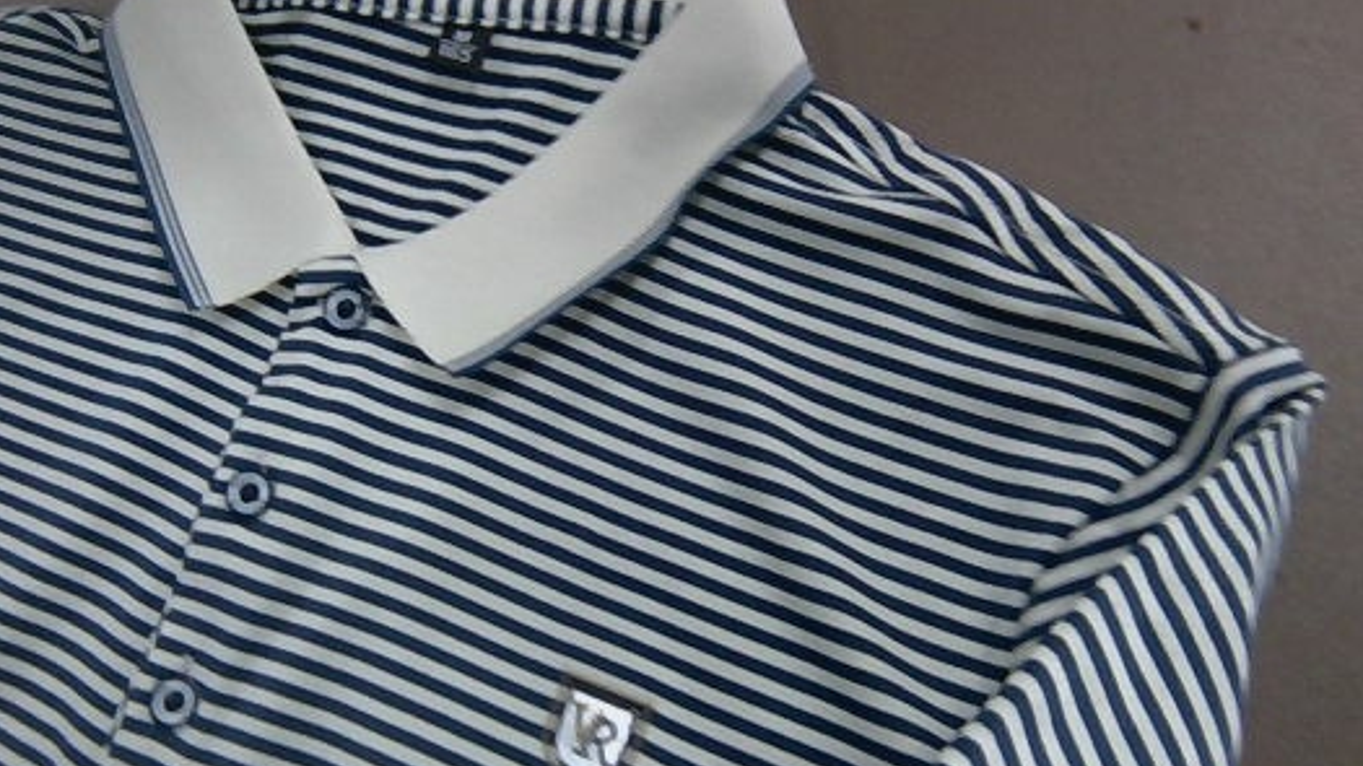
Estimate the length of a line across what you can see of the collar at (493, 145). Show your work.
True span ≈ 15.0 cm
Opposite edges: (127, 121), (718, 160)
Span in pixels = √((718 − 127)² + (160 − 121)²) = 592 px
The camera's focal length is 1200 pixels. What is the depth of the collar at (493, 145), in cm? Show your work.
Distance from the camera = focal length × true span ÷ span in pixels = 1200 × 15.0 ÷ 592 = 30.4 cm
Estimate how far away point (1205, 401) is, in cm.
24.0
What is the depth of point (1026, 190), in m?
0.26
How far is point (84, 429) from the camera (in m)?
0.29
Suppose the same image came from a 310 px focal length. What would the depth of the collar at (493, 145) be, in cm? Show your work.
Distance from the camera = focal length × true span ÷ span in pixels = 310 × 15.0 ÷ 592 = 7.9 cm
